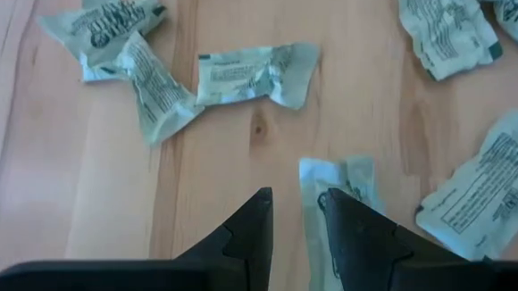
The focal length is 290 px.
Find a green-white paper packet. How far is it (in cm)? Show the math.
Location: (252, 72)
Endpoints: (199, 71), (310, 76)
Span in pixels = √((310 − 199)² + (76 − 71)²) = 111 px
Physical span ≈ 5.2 cm
Depth = focal length × physical span ÷ span in pixels = 290 × 5.2 ÷ 111 = 13.6 cm
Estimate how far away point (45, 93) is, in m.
0.158
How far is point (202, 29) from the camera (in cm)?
14.8
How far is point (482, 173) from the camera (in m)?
0.105
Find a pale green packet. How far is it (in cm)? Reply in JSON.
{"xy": [347, 174], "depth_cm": 11.5}
